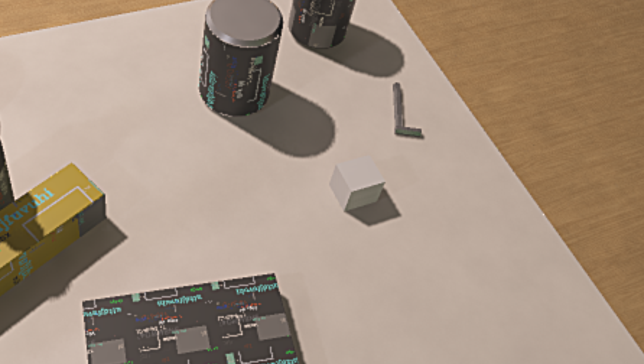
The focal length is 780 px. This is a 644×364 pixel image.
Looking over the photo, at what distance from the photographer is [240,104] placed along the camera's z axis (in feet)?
2.514

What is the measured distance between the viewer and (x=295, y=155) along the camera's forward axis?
0.773m

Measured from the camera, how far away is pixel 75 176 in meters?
0.663

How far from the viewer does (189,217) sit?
70.9cm

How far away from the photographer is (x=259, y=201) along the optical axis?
28.89 inches

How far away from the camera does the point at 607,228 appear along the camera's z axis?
1.762m
